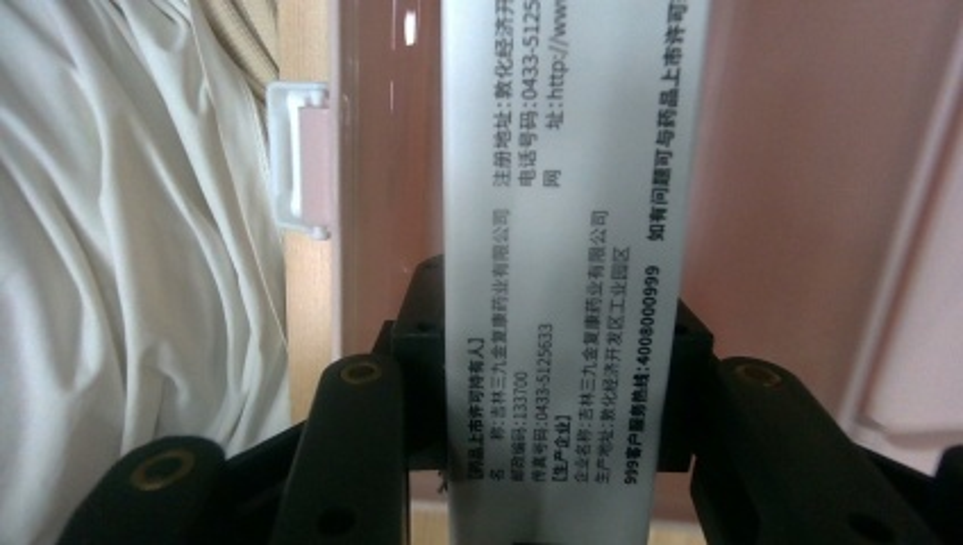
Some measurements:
Operator: Guess how far the white latch is from the lens. Measure in m. Use a full sentence.
Robot: The camera sees the white latch at a depth of 0.135 m.
Operator: How long is the white latch please, in m? Use a full sentence.
Robot: The longest side of the white latch is approximately 0.040 m.
